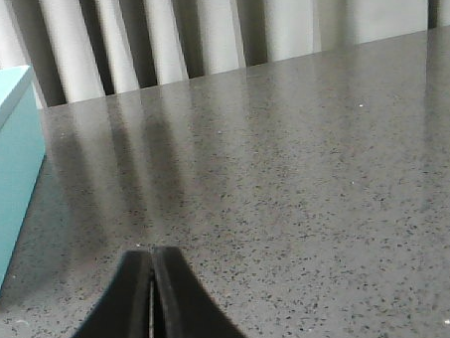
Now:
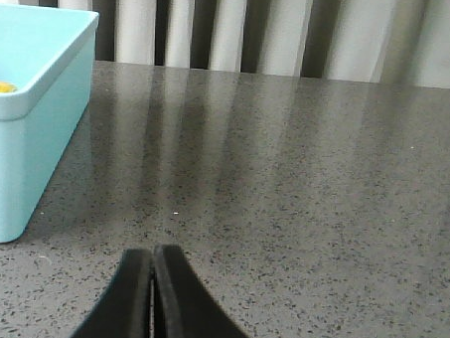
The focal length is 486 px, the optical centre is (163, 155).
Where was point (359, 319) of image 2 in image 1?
[333, 291]
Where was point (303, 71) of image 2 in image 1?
[248, 60]
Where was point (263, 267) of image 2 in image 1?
[235, 267]
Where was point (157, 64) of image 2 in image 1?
[108, 93]
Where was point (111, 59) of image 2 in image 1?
[63, 101]
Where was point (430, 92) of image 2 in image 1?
[372, 46]
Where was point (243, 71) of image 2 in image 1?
[192, 76]
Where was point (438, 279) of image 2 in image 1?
[404, 229]
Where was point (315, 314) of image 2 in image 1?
[291, 299]
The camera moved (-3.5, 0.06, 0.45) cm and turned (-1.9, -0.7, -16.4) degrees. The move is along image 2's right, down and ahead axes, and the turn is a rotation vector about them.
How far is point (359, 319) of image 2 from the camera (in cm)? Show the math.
Match in image 1: (333, 291)
Lens distortion: small
Without the rotation = (333, 291) rotated by (1.9, 0.7, 16.4) degrees = (295, 317)
Parallax in x = 295 - 359 = -64 px
Pixels from centre = 295 - 163 = 132 px
Depth = (focal length * move right - pixels from centre * move ahead) / parallax = (486 * (-3.5) - 132 * 0.45) / (-64) = (-1701 - 59.4) / (-64) = -1760.4 / (-64) = 27.5 cm
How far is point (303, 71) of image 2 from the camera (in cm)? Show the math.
Match in image 1: (248, 60)
Lens distortion: small
Without the rotation = (248, 60) rotated by (1.9, 0.7, 16.4) degrees = (280, 72)
Parallax in x = 280 - 303 = -23 px
Pixels from centre = 280 - 163 = 117 px
Depth = (focal length * move right - pixels from centre * move ahead) / parallax = (486 * (-3.5) - 117 * 0.45) / (-23) = (-1701 - 52.65) / (-23) = -1753.65 / (-23) = 76.2 cm
